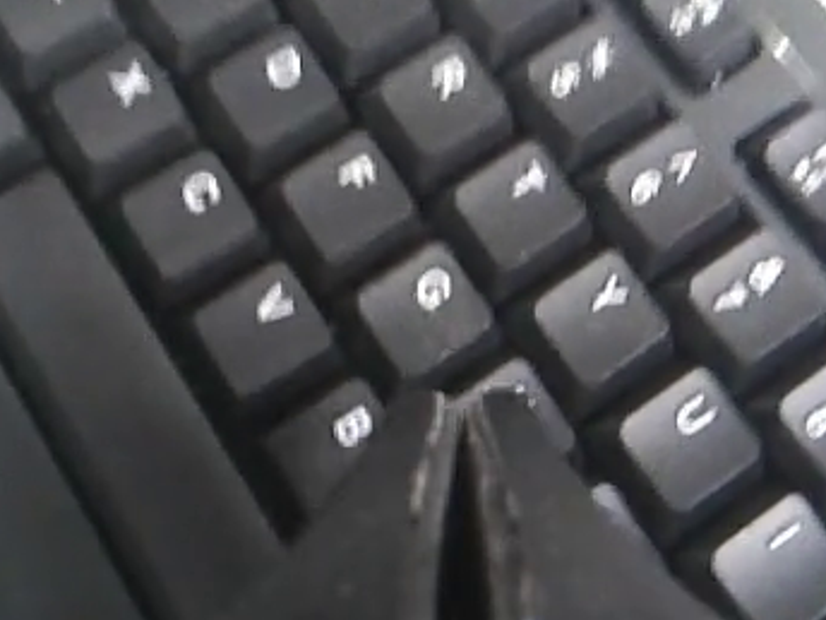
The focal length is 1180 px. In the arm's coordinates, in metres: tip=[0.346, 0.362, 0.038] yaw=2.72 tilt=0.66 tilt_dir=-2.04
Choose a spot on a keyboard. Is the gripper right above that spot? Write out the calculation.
Keyboard: pixel (277, 51)
Going straight down, the gripper lands at: (441, 547)
Gap right in the picture ≈ -0.024 m
Gap up in the picture ≈ 0.067 m
Picture right, in the arm's axes = (cos(yaw), sin(yaw)) = (cos(2.72), sin(2.72)) = (-0.912, 0.409)
Picture up, in the arm's axes = (-sin(yaw), cos(yaw)) = (-0.409, -0.912)
Move = gap right * picture right + gap up * picture up = -0.024 * (-0.912, 0.409) + 0.067 * (-0.409, -0.912) = (-0.006, -0.071) m
Goal = tip + move = (0.346, 0.362) + (-0.006, -0.071) = (0.340, 0.291) m
Length of the move = sqrt((-0.006)^2 + (-0.071)^2) = 0.071 m
Lined up (within 0.02 m)? 0.071 >= 0.02, so no
